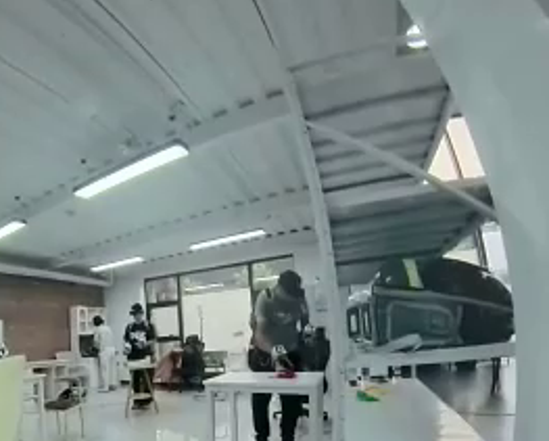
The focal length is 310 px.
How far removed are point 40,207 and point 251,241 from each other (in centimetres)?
330.4

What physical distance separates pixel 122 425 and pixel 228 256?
10.182 ft

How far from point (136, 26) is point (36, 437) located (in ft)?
12.54

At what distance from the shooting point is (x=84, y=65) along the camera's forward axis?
1.88 metres

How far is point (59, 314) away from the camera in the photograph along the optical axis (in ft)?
13.56

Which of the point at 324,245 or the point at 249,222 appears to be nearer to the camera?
the point at 324,245

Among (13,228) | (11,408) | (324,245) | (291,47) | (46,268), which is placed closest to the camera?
(11,408)

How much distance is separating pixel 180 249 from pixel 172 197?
3.572ft

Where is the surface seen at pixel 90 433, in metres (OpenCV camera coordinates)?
(-1.848, 2.319, 2.495)

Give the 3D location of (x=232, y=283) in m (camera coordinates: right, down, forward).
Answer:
(-0.640, 0.995, 5.119)

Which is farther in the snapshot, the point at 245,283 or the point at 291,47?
the point at 245,283

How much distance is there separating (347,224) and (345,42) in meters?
1.77

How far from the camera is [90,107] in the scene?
2241 mm

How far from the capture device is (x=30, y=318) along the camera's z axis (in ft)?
12.36

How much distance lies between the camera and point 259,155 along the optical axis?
3.65 meters

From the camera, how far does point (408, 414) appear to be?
5.002 feet

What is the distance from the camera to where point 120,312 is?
4.54 metres

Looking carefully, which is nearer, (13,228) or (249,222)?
(13,228)

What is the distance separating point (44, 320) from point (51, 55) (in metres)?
4.18

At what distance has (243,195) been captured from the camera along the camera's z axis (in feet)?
14.61

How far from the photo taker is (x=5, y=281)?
12.136 feet

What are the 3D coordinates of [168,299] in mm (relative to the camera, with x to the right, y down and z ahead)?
(-1657, 1250, 4798)

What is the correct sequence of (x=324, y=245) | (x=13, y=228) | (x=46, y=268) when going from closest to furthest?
(x=324, y=245), (x=13, y=228), (x=46, y=268)
